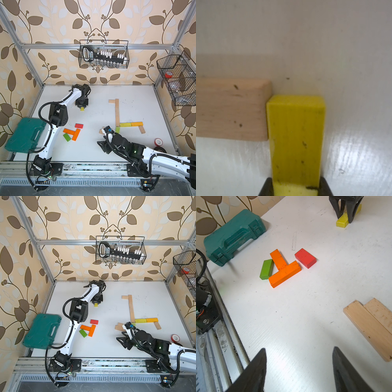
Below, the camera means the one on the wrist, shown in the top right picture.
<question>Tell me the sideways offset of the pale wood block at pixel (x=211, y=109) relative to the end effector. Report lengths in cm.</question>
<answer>Around 4.2 centimetres to the left.</answer>
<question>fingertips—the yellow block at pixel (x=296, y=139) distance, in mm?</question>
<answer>Looks like 47 millimetres.</answer>
